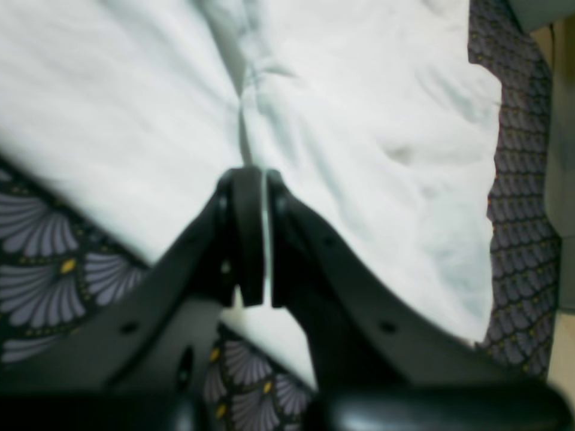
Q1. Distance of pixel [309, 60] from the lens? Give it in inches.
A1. The camera sees pixel [309, 60] at a depth of 8.5 inches.

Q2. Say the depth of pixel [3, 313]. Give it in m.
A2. From the lens, pixel [3, 313] is about 0.107 meters away.

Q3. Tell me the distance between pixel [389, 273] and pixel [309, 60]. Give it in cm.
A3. Between pixel [389, 273] and pixel [309, 60], the distance is 14.5 centimeters.

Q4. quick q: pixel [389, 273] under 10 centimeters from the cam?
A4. No

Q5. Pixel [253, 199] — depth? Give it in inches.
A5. Along the camera's viewing axis, pixel [253, 199] is 3.8 inches out.

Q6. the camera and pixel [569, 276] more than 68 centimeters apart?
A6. No

